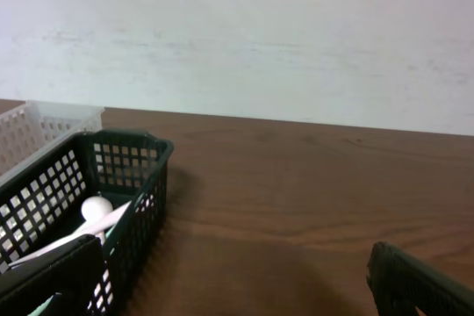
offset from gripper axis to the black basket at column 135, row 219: 0.091 m left, then 0.090 m down.
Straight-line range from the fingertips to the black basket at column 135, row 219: 0.191 m.
